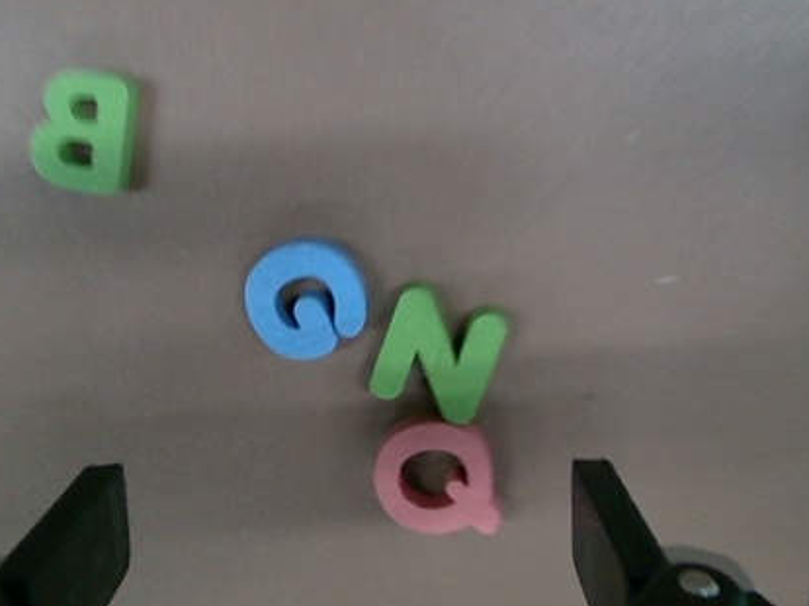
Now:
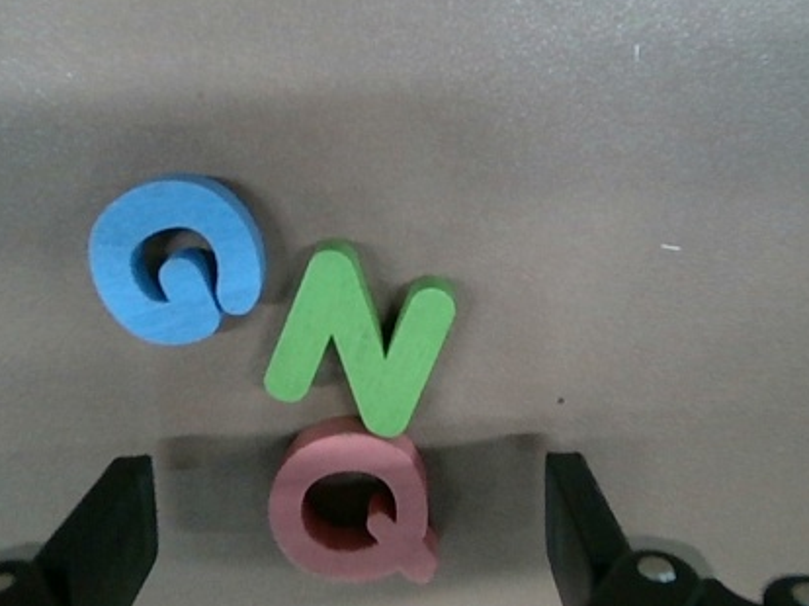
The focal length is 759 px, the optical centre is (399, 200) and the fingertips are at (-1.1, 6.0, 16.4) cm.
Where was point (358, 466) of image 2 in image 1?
[438, 446]
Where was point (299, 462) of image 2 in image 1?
[395, 444]
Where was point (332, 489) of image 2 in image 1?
[420, 460]
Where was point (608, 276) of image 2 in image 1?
[622, 301]
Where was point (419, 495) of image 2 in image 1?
[484, 467]
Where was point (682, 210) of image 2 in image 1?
[677, 238]
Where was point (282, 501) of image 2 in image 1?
[383, 474]
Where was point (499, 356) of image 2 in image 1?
[541, 361]
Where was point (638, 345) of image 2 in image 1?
[647, 351]
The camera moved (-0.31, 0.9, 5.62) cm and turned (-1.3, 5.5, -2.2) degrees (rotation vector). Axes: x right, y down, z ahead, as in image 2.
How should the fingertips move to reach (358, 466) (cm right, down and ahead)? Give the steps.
Same point in image 1: (438, 446)
Lens distortion: small
With the camera's turn undone = (438, 446) rotated by (1.3, -5.5, 2.2) degrees = (356, 427)
Disparity in y = 427 - 466 = -39 px
Pixels from centre = 427 - 200 = 227 px
Depth = (focal length × move down - pixels from centre × move ahead) / disparity = (759 × 0.9 - 227 × 5.62) / (-39) = (683.1 - 1275.74) / (-39) = -592.64 / (-39) = 15.2 cm
Right of the camera = (x - centre x) × depth / focal length = (358 - 399) × 15.2 / 759 = -0.8 cm
Down from the camera = (y - centre y) × depth / focal length = (466 - 200) × 15.2 / 759 = 5.3 cm
Offset = (right, down, depth) - fingertips = (-0.8, 5.3, 15.2) - (-1.1, 6.0, 16.4) = (0.3, -0.7, -1.2) cm
Is that point where the fingertips would close? yes
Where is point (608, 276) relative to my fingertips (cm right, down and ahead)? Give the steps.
Same point in image 1: (622, 301)
Lens distortion: small
With the camera's turn undone = (622, 301) rotated by (1.3, -5.5, 2.2) degrees = (541, 288)
Disparity in x = 541 - 608 = -67 px
Pixels from centre = 541 - 399 = 142 px
Depth = (focal length × move right - pixels from centre × move ahead) / disparity = (759 × (-0.31) - 142 × 5.62) / (-67) = (-235.29 - 798.04) / (-67) = -1033.33 / (-67) = 15.4 cm
Right of the camera = (x - centre x) × depth / focal length = (608 - 399) × 15.4 / 759 = 4.2 cm
Down from the camera = (y - centre y) × depth / focal length = (276 - 200) × 15.4 / 759 = 1.5 cm
Offset = (right, down, depth) - fingertips = (4.2, 1.5, 15.4) - (-1.1, 6.0, 16.4) = (5.3, -4.5, -1.0) cm
Is that point where the fingertips would close? no
